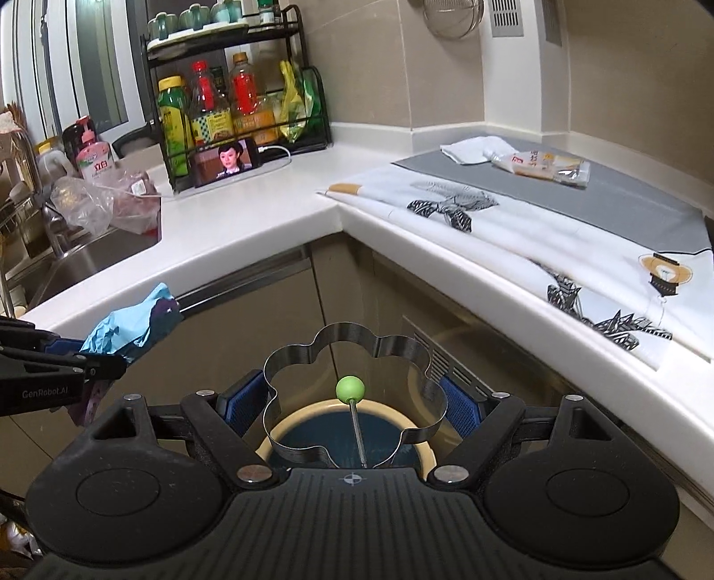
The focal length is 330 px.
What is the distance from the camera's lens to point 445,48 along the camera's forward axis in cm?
51.9

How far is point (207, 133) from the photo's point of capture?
0.657 metres

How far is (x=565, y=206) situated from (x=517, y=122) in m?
0.360

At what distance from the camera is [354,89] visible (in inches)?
26.19

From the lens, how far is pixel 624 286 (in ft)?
0.679

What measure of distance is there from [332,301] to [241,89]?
0.560 metres

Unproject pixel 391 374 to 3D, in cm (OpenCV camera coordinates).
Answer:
(6.7, 13.4, 57.7)

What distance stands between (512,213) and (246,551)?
378mm

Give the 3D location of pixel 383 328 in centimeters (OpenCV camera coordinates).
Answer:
(4.7, 4.9, 52.6)

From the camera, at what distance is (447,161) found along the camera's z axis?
0.543 metres

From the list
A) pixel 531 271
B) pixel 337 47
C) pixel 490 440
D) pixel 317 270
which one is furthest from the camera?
pixel 337 47

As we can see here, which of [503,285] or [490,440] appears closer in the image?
[490,440]

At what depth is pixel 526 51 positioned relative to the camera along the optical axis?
1.557ft

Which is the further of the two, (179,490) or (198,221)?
(198,221)

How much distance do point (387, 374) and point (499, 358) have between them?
311 millimetres

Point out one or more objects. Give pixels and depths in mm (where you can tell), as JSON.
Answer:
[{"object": "green-knobbed pin", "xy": [350, 389], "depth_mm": 141}, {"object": "flower-shaped metal ring", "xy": [357, 352]}]

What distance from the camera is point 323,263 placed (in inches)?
18.84

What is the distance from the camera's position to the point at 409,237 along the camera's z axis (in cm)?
33.1
